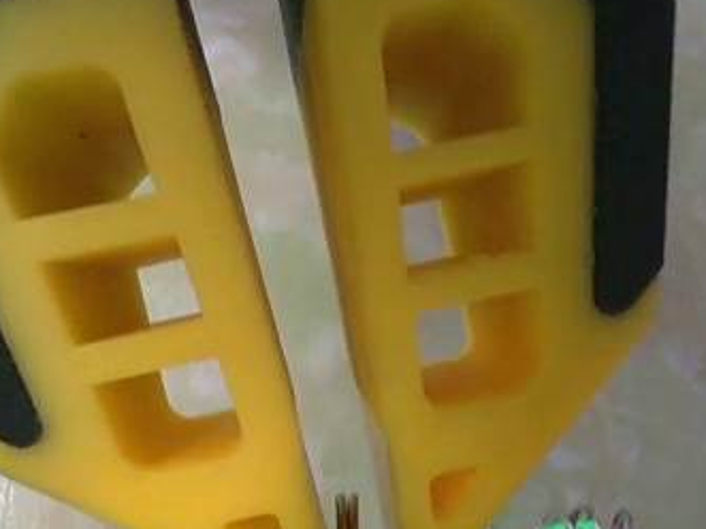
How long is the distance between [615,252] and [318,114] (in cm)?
2.7

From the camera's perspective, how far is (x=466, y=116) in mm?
76

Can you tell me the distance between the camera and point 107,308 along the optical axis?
70 mm

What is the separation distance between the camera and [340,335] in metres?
0.257

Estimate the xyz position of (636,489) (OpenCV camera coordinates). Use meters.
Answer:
(0.088, 0.070, 0.255)

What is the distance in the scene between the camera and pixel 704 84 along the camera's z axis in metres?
0.308

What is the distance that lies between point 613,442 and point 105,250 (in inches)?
8.94

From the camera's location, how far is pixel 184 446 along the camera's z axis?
73 millimetres

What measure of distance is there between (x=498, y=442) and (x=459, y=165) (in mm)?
26

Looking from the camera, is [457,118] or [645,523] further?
[645,523]

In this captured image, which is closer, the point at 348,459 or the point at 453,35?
the point at 453,35

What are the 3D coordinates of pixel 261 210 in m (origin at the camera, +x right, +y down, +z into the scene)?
(-0.029, -0.017, 0.268)

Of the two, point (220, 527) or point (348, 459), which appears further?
point (348, 459)

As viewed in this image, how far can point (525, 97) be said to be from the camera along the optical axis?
2.56 inches

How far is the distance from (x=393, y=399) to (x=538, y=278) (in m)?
0.016

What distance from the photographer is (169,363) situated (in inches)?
2.61

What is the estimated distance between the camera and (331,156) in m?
0.065

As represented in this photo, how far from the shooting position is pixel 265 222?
0.266 metres

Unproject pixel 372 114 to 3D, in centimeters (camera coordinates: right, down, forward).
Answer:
(0.1, -1.1, 6.2)

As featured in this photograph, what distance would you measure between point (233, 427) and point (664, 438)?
0.223 metres

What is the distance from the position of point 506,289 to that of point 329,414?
0.186m
